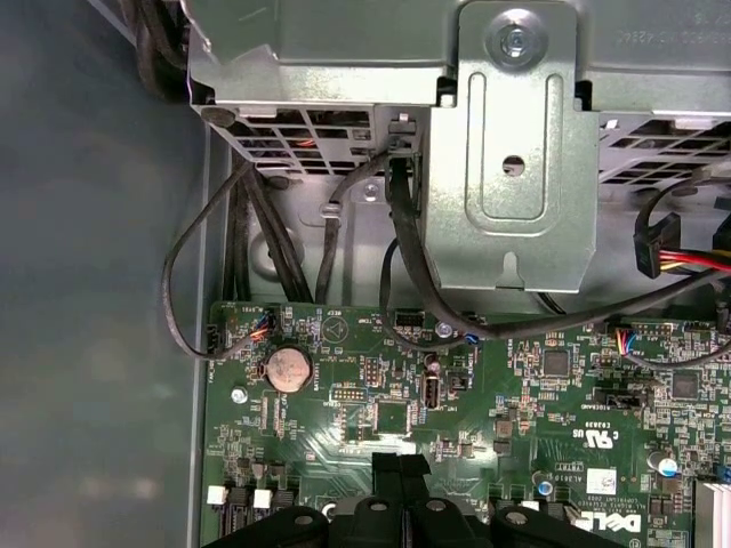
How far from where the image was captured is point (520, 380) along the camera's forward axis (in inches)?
8.13

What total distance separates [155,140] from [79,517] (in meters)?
0.125

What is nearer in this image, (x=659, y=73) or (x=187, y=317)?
(x=659, y=73)

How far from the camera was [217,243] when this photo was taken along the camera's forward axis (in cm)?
22.0

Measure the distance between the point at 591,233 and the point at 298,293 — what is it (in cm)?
13.8

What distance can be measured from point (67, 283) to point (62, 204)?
2.1 centimetres

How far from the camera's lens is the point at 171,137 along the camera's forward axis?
0.176 metres

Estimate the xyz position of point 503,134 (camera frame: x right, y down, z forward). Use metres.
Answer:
(0.039, -0.042, 0.128)

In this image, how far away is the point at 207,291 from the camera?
0.695ft

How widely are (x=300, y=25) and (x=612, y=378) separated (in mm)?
192

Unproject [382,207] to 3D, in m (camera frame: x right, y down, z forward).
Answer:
(0.008, -0.036, 0.225)

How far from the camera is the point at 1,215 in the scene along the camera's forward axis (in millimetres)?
98

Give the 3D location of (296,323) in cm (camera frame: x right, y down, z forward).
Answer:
(-3.2, 2.0, 21.2)

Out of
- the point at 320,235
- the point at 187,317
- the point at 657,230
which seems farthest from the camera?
the point at 320,235

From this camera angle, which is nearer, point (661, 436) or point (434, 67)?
point (434, 67)

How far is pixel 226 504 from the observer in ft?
0.657

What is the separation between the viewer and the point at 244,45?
0.102 meters

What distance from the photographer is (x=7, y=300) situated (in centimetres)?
10.1

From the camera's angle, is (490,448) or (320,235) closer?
(490,448)

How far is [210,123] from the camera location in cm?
14.9

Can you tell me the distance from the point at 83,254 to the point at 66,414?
0.045m

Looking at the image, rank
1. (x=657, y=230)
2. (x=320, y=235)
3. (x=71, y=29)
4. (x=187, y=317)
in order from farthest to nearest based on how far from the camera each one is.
(x=320, y=235)
(x=187, y=317)
(x=657, y=230)
(x=71, y=29)

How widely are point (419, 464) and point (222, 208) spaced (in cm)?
15.1
